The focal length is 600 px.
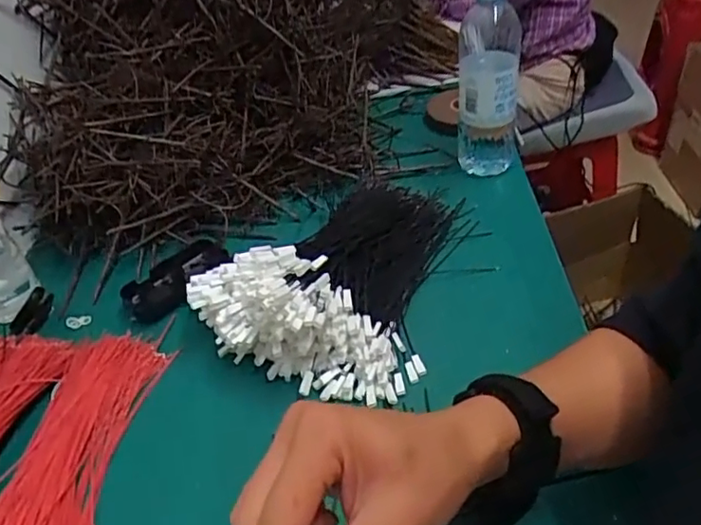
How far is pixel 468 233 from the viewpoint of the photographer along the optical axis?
64.0 cm

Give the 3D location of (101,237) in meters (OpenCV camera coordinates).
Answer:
(-0.283, -0.029, 0.676)

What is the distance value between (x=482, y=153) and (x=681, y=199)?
4.955ft

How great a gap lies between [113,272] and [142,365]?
14.7cm

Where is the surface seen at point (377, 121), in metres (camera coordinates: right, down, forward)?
(0.038, -0.202, 0.849)

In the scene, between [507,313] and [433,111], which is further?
[433,111]

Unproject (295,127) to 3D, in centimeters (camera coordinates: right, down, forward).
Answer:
(-6.7, -16.5, 72.0)

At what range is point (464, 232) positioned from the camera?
25.25 inches

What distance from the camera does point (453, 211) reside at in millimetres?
667

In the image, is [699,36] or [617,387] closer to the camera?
[617,387]

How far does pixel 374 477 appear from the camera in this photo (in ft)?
0.833

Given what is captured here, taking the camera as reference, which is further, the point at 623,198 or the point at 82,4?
the point at 623,198

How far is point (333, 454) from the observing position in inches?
10.01

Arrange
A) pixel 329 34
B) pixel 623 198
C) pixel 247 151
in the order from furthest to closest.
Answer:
1. pixel 623 198
2. pixel 329 34
3. pixel 247 151

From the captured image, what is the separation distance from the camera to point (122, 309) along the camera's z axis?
60.0 cm

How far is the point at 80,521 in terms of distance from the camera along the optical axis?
444mm

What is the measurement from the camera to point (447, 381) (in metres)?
0.562

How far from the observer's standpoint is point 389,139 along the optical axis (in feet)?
2.631

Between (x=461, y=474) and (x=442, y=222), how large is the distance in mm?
408

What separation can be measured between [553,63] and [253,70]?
78.3cm

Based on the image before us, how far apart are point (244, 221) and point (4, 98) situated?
322 millimetres

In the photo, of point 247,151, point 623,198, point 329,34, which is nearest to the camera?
point 247,151

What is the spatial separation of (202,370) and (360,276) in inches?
6.55
